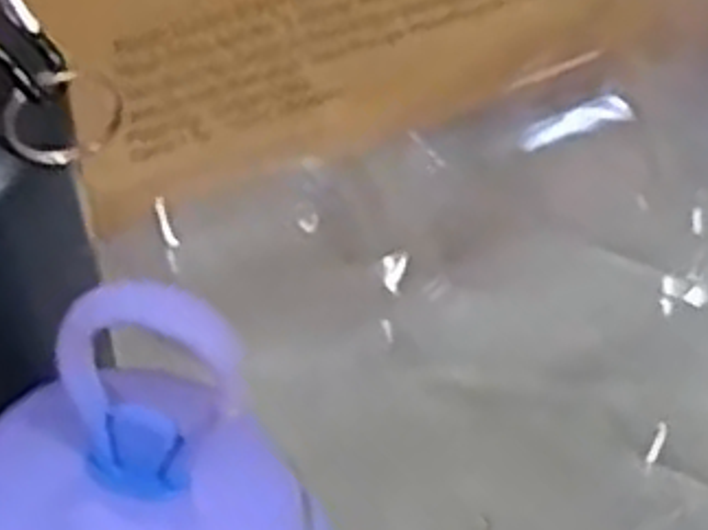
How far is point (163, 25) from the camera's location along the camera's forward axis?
38.4cm

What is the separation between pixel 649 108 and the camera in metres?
0.472

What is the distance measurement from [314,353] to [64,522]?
21.0 cm

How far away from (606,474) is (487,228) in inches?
3.63

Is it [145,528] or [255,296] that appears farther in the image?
[255,296]

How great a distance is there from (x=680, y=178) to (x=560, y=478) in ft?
0.392

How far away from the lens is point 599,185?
0.460 metres

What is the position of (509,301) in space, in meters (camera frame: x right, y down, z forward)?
(0.051, 0.012, 0.443)

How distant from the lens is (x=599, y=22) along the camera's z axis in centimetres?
46.3

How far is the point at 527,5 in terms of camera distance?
0.447 m

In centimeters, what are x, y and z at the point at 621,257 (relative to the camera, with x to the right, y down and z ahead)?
(8.9, -0.2, 45.2)

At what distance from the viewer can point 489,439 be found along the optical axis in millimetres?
418

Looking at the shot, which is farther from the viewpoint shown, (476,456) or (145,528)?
(476,456)

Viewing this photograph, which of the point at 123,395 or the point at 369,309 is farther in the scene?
the point at 369,309

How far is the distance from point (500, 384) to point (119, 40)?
16.2 cm

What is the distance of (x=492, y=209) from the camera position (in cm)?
45.5

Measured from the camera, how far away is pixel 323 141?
45.5 cm

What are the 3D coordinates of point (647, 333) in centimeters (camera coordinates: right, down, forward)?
(9.6, 2.3, 44.1)

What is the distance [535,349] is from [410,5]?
0.118 m

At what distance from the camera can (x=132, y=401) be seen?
0.211 meters

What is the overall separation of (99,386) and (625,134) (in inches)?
11.73
